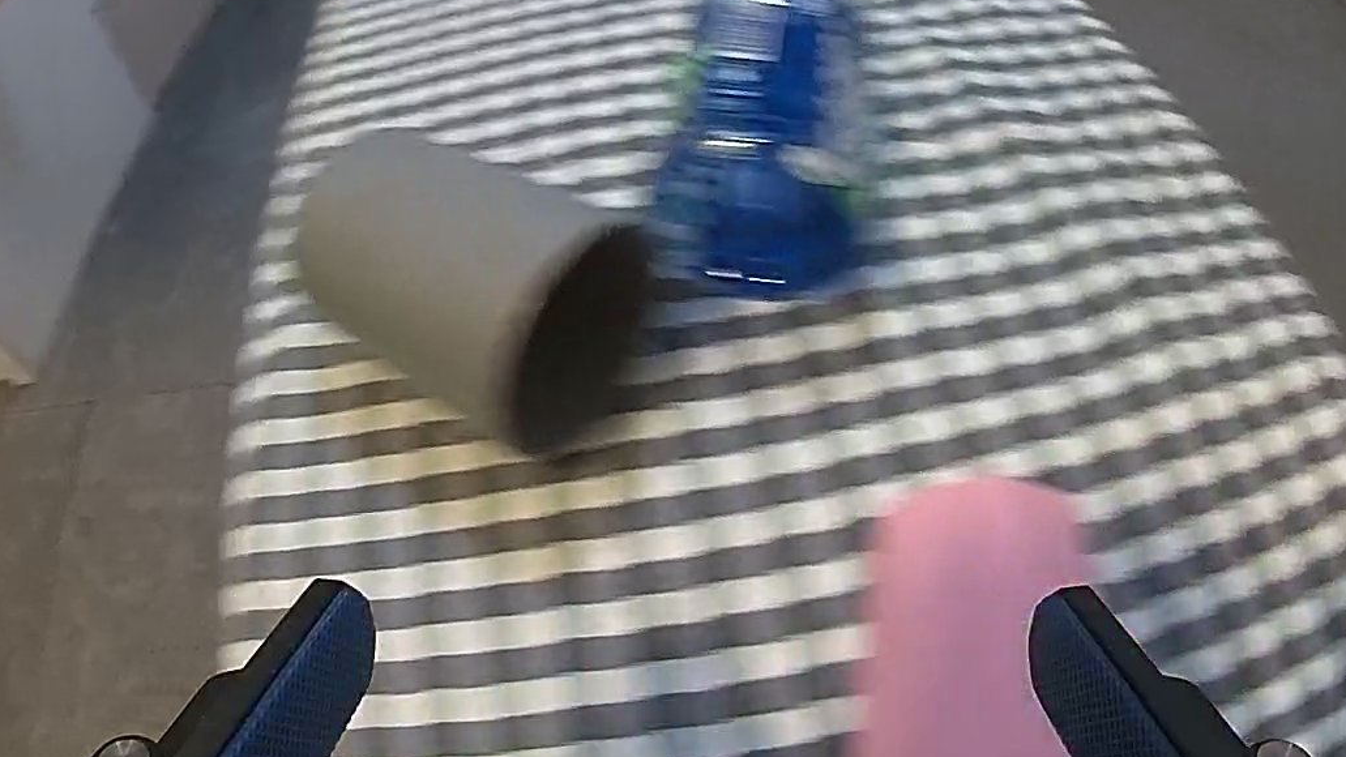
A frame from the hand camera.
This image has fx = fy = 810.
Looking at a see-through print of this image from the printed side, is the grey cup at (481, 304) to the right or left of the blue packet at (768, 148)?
left
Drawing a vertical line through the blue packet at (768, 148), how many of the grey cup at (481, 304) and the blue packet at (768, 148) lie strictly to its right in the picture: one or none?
none
